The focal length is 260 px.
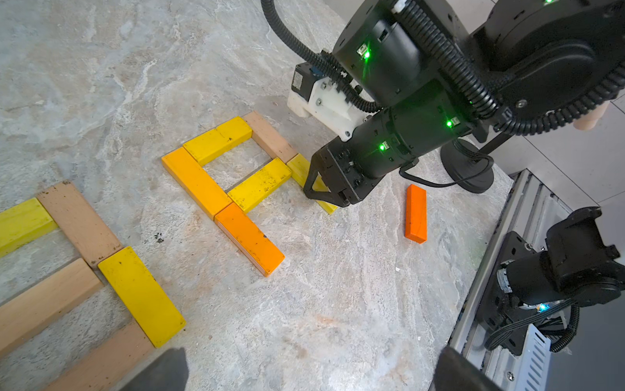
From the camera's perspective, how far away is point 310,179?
325 millimetres

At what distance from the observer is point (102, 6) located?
396 millimetres

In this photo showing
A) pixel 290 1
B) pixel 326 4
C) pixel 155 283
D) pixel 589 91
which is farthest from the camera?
pixel 326 4

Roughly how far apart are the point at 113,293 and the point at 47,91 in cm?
24.5

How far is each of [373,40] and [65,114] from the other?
34.4 cm

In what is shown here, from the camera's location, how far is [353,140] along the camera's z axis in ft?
0.917

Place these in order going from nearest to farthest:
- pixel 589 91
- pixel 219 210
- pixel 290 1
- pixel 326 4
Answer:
1. pixel 589 91
2. pixel 219 210
3. pixel 290 1
4. pixel 326 4

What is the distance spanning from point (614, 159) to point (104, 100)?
2.852 feet

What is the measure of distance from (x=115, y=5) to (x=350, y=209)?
0.457 metres

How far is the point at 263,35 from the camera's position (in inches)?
19.58

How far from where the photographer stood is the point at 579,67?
0.511ft

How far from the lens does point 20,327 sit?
199 millimetres

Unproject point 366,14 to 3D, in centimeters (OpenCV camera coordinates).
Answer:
(3.7, -11.6, 18.6)

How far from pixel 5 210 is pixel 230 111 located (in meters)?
0.254

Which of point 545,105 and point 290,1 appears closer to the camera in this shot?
point 545,105

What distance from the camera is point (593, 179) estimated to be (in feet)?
1.807

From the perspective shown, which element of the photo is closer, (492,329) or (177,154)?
(177,154)

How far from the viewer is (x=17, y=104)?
0.288 metres

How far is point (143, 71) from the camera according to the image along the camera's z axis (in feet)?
1.202

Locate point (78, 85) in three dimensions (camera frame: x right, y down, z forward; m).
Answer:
(-0.287, -0.126, 0.324)

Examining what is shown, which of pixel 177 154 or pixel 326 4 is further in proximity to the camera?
pixel 326 4

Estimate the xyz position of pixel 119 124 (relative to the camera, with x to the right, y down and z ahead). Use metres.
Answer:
(-0.232, -0.079, 0.317)

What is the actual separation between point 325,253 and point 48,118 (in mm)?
346
